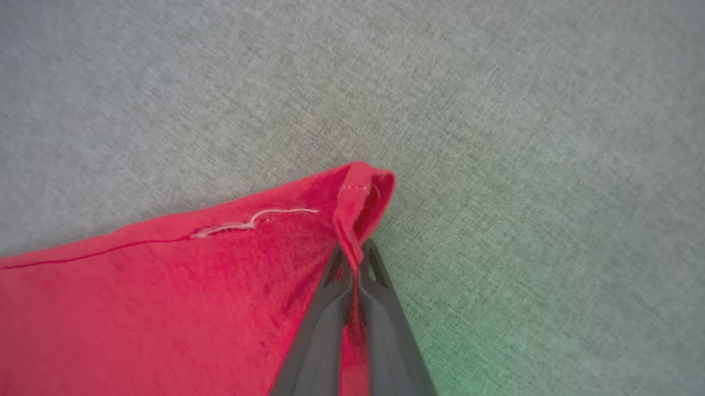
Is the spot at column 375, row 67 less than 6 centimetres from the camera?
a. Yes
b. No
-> b. No
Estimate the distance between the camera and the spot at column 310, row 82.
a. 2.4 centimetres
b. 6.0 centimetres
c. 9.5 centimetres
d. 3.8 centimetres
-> c. 9.5 centimetres
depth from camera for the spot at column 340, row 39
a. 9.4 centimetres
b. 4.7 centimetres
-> a. 9.4 centimetres
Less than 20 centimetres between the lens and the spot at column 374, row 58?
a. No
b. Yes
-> b. Yes
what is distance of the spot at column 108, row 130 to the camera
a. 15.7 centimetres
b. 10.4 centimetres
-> b. 10.4 centimetres
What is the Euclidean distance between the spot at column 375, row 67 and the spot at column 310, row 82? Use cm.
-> 2.4 centimetres
